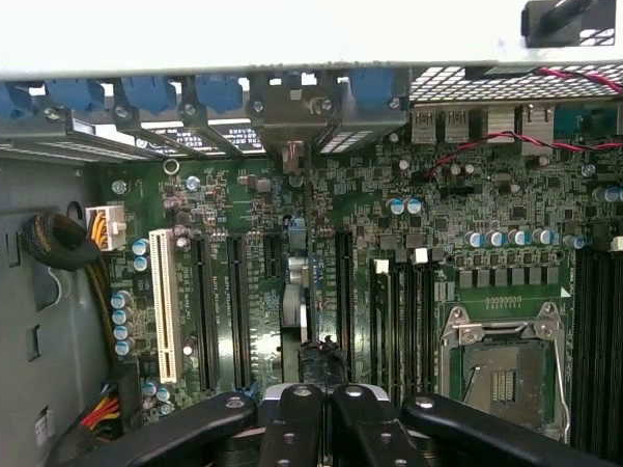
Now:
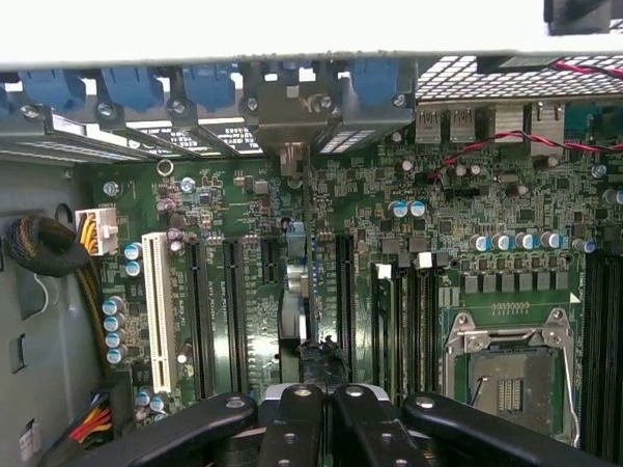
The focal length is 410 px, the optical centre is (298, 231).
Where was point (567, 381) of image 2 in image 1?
[558, 372]
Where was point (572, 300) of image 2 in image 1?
[563, 294]
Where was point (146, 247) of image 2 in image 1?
[153, 243]
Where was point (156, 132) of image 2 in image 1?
[163, 132]
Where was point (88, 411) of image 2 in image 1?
[98, 400]
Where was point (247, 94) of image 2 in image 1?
[253, 98]
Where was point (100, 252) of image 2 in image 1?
[109, 248]
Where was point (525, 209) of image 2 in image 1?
[517, 206]
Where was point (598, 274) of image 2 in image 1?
[587, 269]
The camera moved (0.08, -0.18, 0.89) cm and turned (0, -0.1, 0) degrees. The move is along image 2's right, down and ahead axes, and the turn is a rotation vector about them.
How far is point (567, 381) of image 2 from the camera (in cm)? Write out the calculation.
Match in image 1: (558, 372)
Lens distortion: small
Without the rotation = (558, 372) rotated by (0, 0.1, 0) degrees = (559, 372)
Parallax in y = 372 - 381 = -9 px, too small to triangulate
Estimated depth: about 23.7 cm
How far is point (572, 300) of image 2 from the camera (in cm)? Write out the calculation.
Match in image 1: (563, 294)
Lens distortion: small
Without the rotation = (563, 294) rotated by (0, 0.1, 0) degrees = (564, 294)
Parallax in x = 564 - 572 = -8 px, too small to triangulate
Estimated depth: about 23.3 cm
